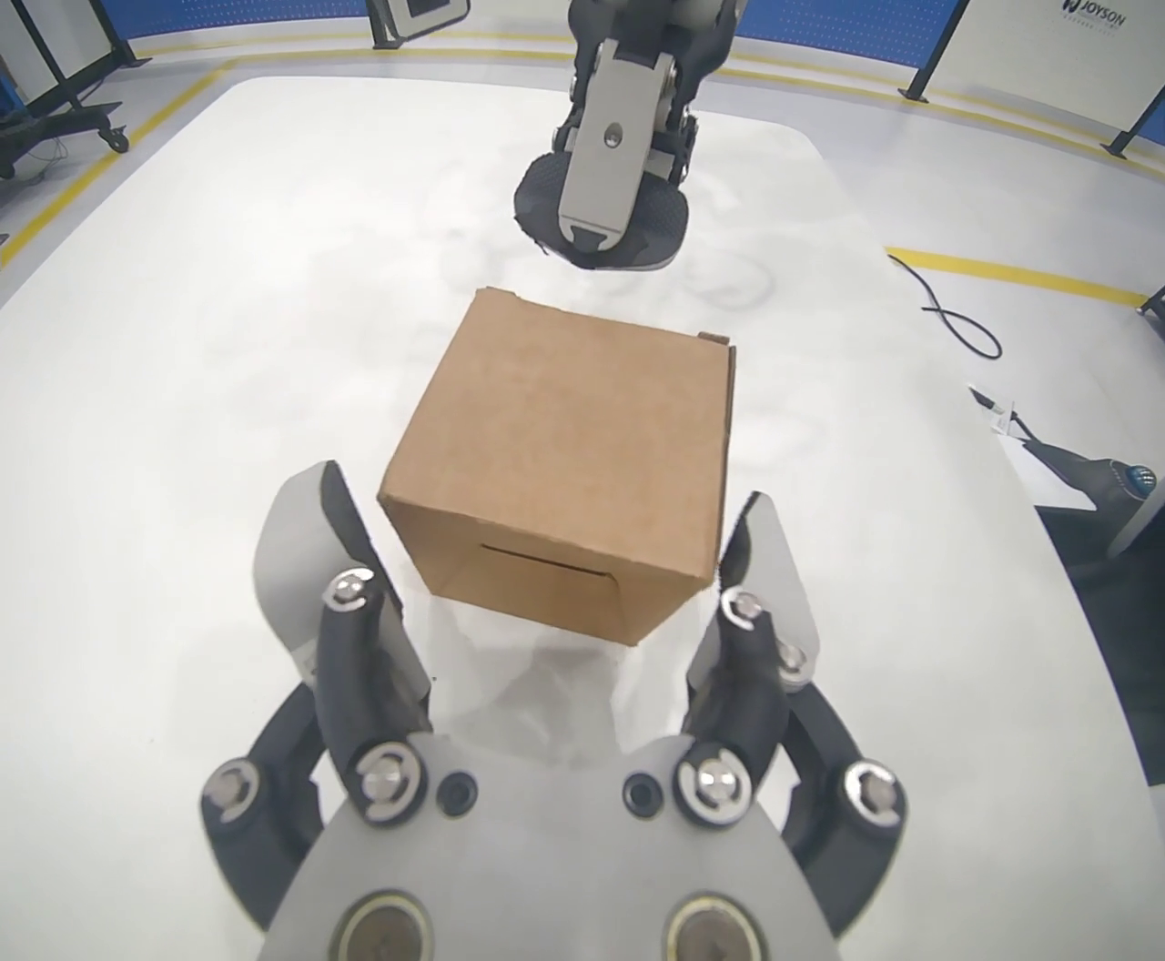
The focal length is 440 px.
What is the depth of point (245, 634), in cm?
15.2
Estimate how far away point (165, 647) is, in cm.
14.7
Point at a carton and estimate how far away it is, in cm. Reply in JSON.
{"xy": [564, 455], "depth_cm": 10.3}
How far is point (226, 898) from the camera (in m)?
0.112
